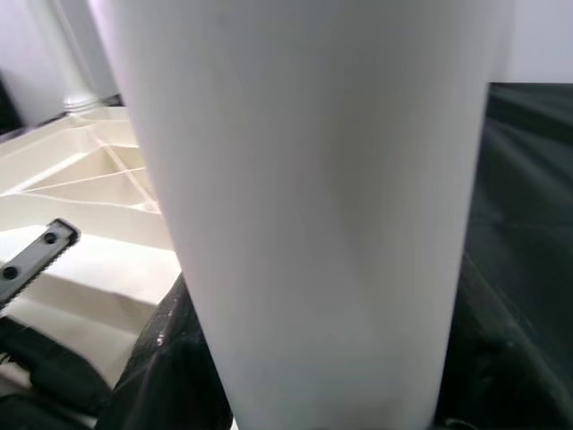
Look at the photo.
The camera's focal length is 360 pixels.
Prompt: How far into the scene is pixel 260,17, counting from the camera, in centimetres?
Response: 4.0

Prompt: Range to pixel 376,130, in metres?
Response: 0.047

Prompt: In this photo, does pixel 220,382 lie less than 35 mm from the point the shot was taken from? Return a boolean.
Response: False

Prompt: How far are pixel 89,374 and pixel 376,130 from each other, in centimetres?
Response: 15.3

